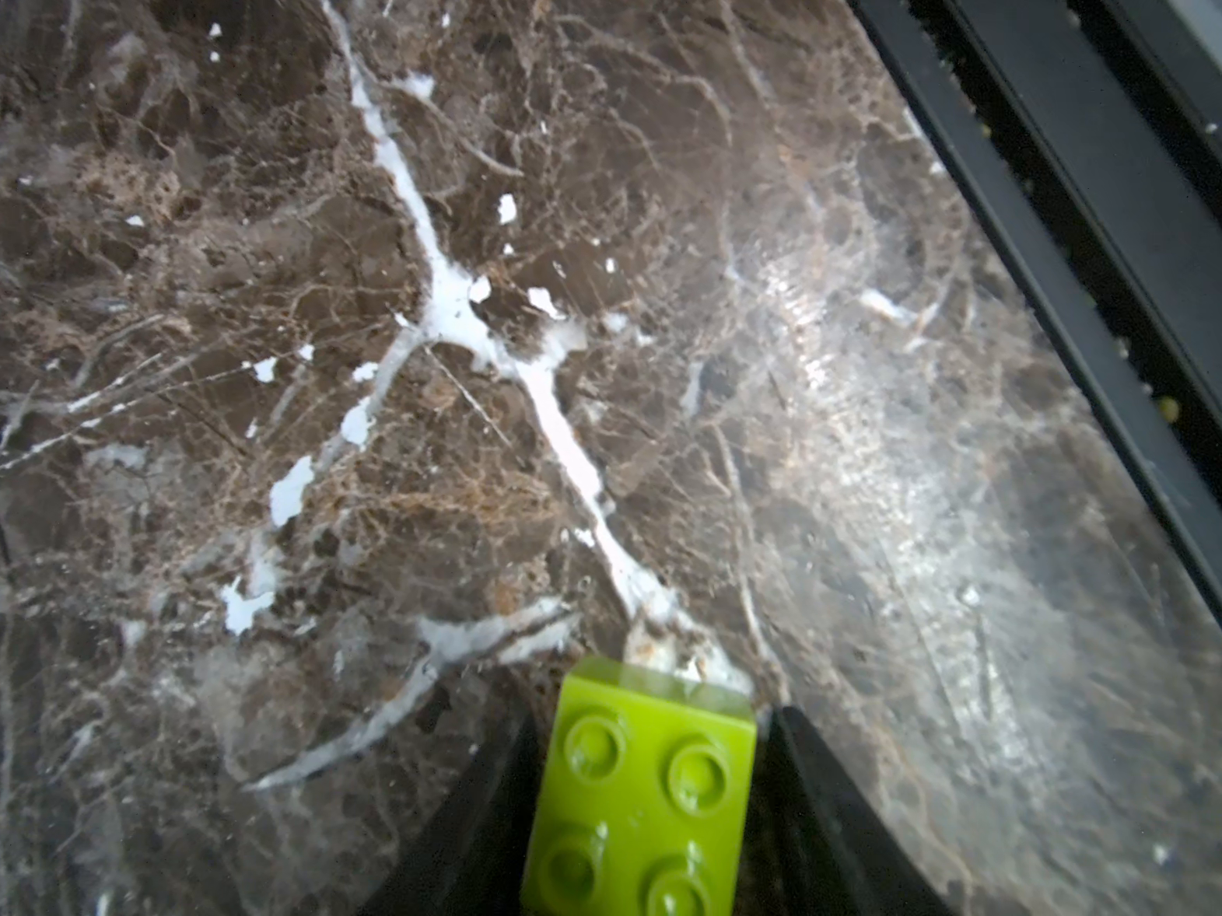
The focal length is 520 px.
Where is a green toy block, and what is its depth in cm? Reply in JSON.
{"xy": [637, 833], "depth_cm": 7.7}
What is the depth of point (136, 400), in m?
0.12
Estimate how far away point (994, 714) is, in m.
0.10
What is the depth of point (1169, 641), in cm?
9.4
